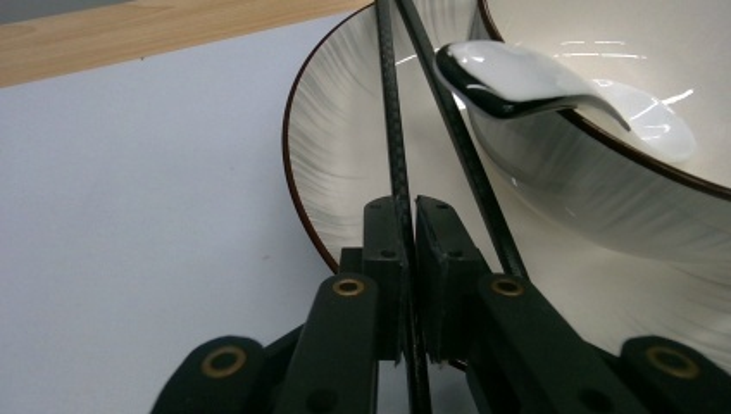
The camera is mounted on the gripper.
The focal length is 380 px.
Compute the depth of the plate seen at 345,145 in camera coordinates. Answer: 14.8 centimetres
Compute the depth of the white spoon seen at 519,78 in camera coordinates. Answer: 5.8 centimetres
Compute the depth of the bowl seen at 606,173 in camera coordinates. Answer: 7.7 centimetres
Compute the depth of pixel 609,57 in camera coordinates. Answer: 13.6 centimetres
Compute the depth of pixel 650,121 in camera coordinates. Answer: 13.2 centimetres
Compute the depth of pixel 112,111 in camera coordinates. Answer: 17.7 centimetres
